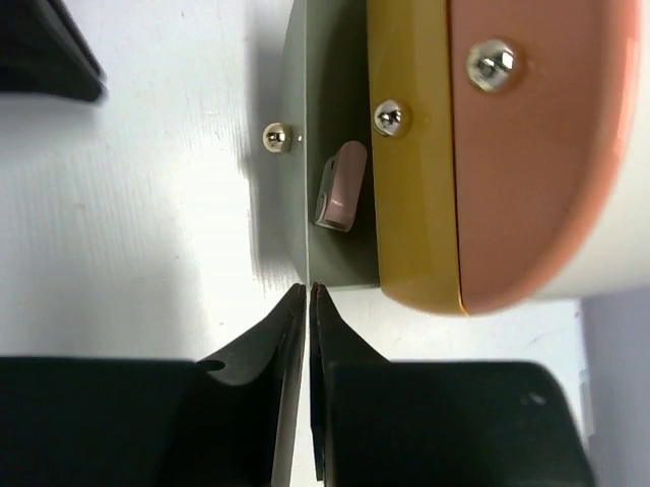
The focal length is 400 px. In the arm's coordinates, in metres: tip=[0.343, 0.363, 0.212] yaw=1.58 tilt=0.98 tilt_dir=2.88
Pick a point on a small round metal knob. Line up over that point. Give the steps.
Small round metal knob: pixel (493, 61)
Where the gripper would land: (231, 278)
Error right in the image ≈ 0.071 m
Error up in the image ≈ 0.093 m
Image right, in the arm's axes = (cos(yaw), sin(yaw)) = (cos(1.58), sin(1.58)) = (-0.009, 1.000)
Image up, in the arm's axes = (-sin(yaw), cos(yaw)) = (-1.000, -0.009)
Move = error right * image right + error up * image up = 0.071 * (-0.009, 1.000) + 0.093 * (-1.000, -0.009) = (-0.094, 0.070) m
Target = tip + move = (0.343, 0.363) + (-0.094, 0.070) = (0.249, 0.433) m
Length of the move = sqrt((-0.094)^2 + 0.070^2) = 0.117 m
Already lined up (within 0.02 m)? 0.117 >= 0.02, so no
